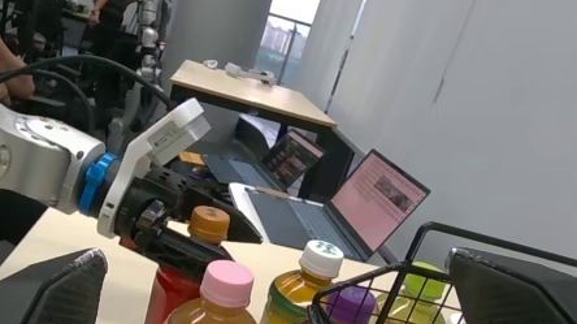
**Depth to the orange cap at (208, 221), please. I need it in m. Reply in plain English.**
From the lens, the orange cap at (208, 221) is about 0.369 m away.

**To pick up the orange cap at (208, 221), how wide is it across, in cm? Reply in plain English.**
The breadth of the orange cap at (208, 221) is about 2.9 cm.

